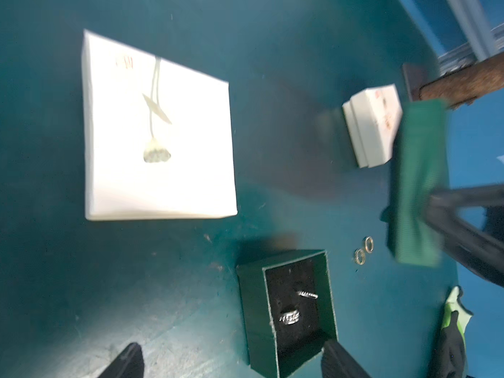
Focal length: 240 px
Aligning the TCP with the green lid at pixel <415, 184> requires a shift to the right.
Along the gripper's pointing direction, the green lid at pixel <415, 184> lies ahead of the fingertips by 5.5 cm.
